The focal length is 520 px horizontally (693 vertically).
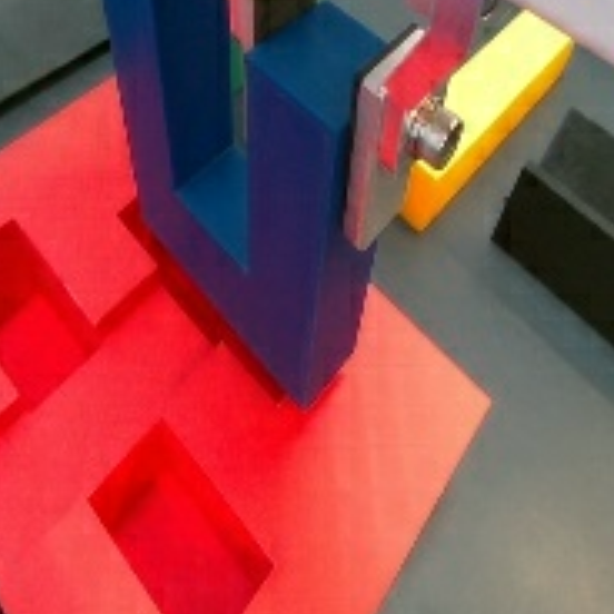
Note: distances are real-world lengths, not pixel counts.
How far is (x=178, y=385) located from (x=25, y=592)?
0.076m

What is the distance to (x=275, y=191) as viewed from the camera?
0.147 metres

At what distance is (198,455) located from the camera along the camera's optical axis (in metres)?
0.196

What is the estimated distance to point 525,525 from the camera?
256 mm

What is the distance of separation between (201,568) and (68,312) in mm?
106

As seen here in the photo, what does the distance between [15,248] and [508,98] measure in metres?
0.301

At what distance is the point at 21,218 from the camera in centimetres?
23.2

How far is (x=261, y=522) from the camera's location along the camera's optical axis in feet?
0.617

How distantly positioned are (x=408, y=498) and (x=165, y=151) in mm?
132

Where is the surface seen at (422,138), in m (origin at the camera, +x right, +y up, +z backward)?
(0.025, 0.028, -0.114)

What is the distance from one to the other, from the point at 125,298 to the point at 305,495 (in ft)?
0.325

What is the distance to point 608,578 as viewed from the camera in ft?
0.820

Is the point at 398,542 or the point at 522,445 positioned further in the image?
the point at 522,445

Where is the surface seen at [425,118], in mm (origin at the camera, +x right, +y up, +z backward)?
(26, 31, -114)

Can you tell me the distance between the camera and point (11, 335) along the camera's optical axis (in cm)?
25.3

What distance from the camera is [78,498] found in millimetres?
183

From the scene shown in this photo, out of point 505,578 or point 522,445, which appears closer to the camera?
point 505,578

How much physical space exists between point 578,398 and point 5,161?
0.312 meters

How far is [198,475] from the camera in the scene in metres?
0.201

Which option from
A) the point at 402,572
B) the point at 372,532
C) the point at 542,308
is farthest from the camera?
the point at 542,308

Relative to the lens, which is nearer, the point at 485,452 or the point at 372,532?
the point at 372,532

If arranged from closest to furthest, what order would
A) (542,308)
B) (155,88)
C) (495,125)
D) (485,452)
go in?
(155,88)
(485,452)
(542,308)
(495,125)

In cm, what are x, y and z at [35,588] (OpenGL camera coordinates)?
(-8.8, -6.9, -16.9)
